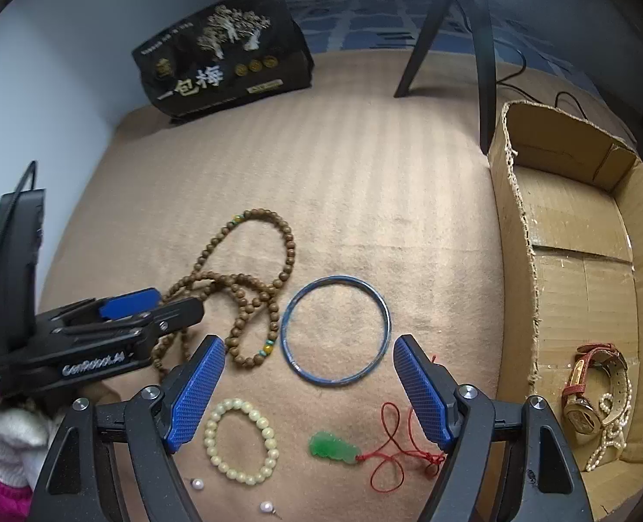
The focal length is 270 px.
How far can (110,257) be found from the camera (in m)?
0.251

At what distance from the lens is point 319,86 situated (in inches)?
11.09

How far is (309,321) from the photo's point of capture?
168mm

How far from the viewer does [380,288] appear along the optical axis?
6.54 inches

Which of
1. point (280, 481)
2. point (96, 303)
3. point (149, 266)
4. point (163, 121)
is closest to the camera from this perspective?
point (280, 481)

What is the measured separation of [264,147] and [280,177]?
0.054 meters

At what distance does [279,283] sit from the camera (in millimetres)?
175

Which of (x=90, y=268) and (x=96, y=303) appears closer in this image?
(x=96, y=303)

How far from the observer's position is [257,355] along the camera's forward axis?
16.2cm

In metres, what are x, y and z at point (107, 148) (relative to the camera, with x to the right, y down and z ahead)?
(-0.463, -0.253, 0.404)

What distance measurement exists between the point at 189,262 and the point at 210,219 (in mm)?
44

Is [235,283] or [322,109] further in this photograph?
[322,109]

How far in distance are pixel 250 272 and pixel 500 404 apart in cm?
17.6

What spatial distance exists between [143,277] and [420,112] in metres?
0.322

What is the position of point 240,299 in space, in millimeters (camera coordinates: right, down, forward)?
(-57, 27, 179)

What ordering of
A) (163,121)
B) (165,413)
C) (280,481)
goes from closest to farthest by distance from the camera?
(165,413), (280,481), (163,121)

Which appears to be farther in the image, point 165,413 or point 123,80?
point 123,80

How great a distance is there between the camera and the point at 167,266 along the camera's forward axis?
21.8 cm

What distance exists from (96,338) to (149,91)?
1.214ft

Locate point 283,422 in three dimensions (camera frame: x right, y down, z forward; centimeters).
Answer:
(-2.2, 10.1, 14.4)

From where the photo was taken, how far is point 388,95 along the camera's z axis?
0.811 feet

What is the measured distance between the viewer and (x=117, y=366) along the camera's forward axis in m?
0.091

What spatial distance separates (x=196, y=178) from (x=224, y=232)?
0.100m
